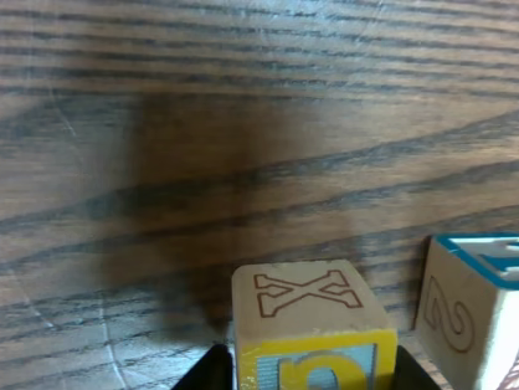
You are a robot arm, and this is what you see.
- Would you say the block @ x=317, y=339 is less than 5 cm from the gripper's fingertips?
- Yes
